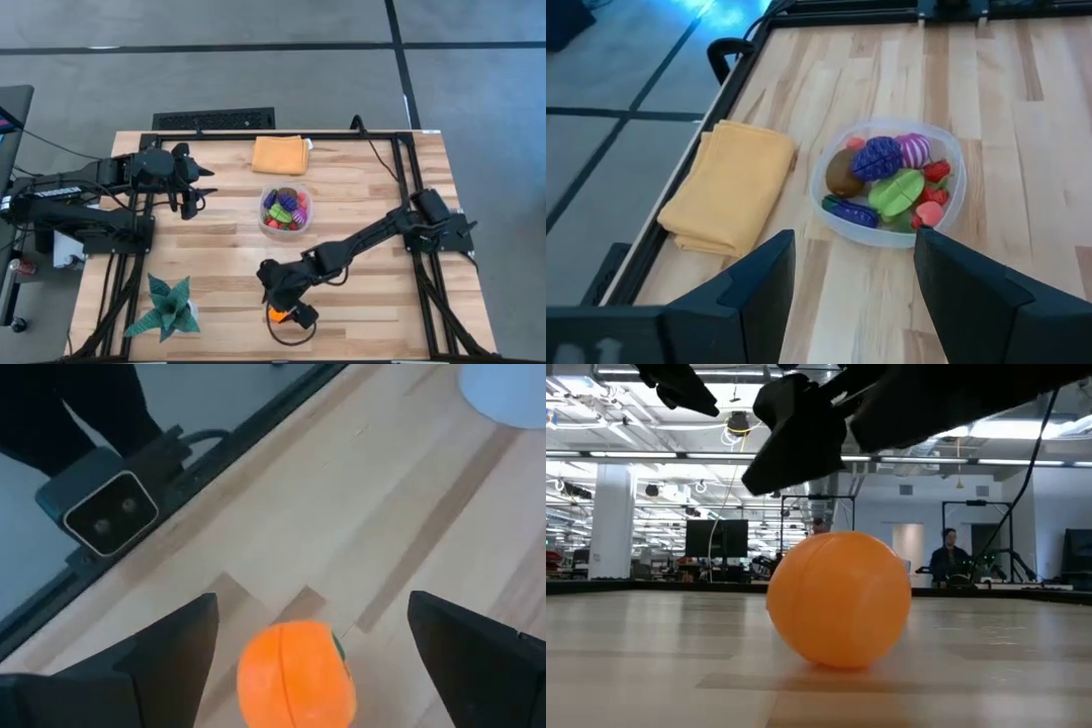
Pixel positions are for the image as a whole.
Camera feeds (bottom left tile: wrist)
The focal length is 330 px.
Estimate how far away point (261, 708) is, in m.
0.12
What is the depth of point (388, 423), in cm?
24.8
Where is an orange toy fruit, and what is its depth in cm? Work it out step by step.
Position in the image: (294, 671)
Opposite edges: (237, 674), (349, 674)
Size in the image = 349 − 237 = 112 px
Actual size ≈ 4.8 cm
Distance = focal length × actual size ÷ size in the image = 330 × 4.8 ÷ 112 = 14.1 cm
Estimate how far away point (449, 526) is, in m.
0.21
